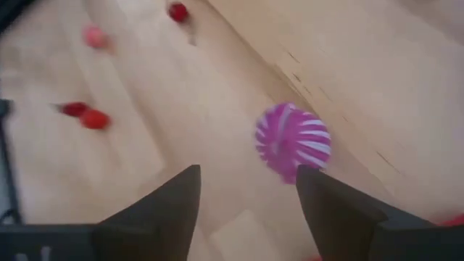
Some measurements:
Question: Does the small red fruit at 94,119 fall inside a 57 centimeters radius around the gripper's fingertips?
A: No
B: Yes
Answer: B

Question: From the camera's viewpoint, is the gripper to the left of the strawberry at 73,109?
A: No
B: Yes
Answer: A

Question: Would the fingertips end up beyond the strawberry at 73,109 if the gripper moved forward exactly 30 centimeters?
A: Yes
B: No
Answer: A

